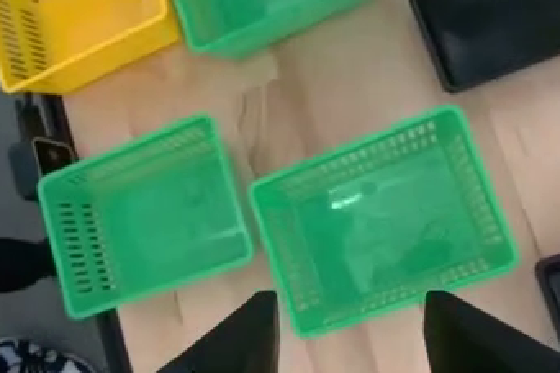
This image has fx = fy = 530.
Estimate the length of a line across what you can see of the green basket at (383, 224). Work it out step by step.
Physical size ≈ 15.2 cm
Opposite edges: (273, 269), (489, 183)
Size in pixels = √((489 - 273)² + (269 - 183)²) = 232 px
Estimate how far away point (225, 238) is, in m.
0.42
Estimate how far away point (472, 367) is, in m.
0.09
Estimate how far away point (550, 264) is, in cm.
32.7
